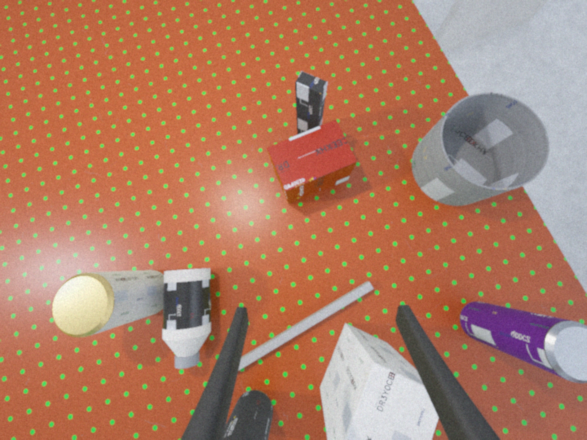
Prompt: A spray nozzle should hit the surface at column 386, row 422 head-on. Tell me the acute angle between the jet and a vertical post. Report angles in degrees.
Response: around 0°

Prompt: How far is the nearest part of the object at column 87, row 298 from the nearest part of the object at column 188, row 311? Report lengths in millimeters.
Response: around 8 millimeters

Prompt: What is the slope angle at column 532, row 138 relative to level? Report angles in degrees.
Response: around 90°

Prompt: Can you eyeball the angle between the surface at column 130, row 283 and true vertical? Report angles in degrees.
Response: around 0°

